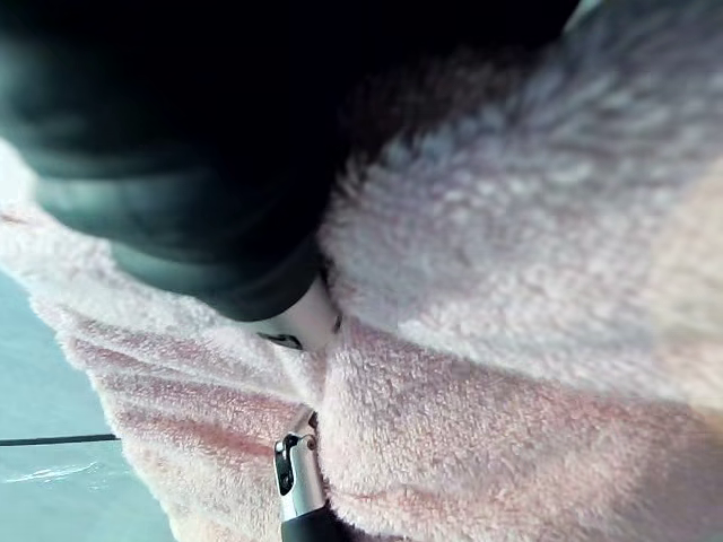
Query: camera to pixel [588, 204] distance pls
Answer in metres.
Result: roughly 0.070 m
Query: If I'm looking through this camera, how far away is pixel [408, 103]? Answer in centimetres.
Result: roughly 7.5 cm
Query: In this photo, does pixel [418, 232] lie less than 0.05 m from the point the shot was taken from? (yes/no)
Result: no
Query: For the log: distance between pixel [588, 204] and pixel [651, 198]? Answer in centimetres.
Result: roughly 1.0 cm
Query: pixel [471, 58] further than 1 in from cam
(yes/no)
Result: yes
